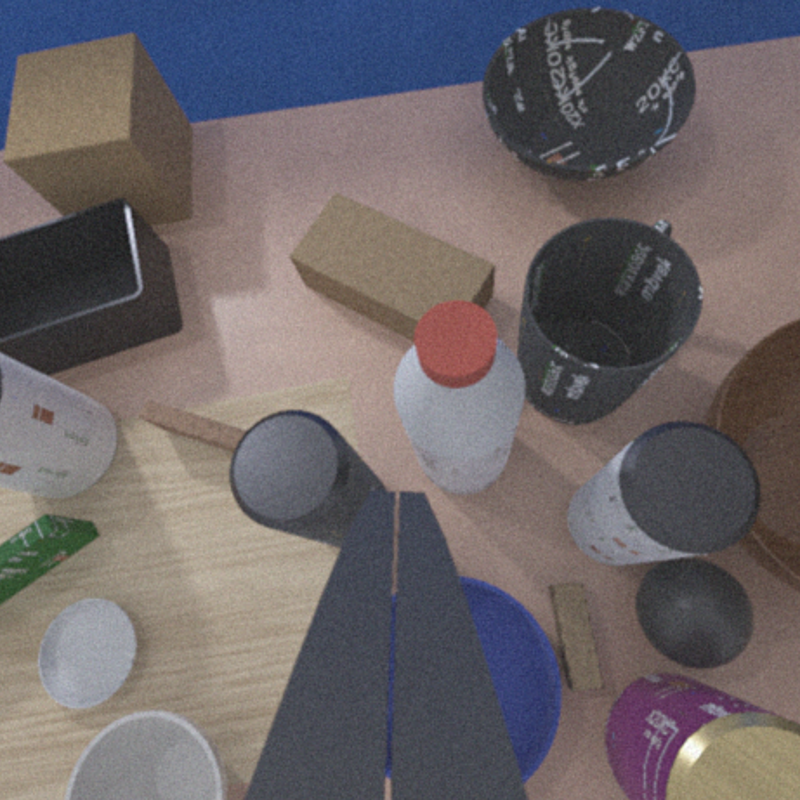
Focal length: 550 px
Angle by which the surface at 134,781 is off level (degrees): 53
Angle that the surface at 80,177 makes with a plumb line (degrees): 0
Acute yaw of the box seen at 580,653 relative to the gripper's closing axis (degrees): 82
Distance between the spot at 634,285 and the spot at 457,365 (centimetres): 18
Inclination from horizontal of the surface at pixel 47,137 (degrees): 0
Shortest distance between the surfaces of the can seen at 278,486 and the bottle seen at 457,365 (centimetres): 3
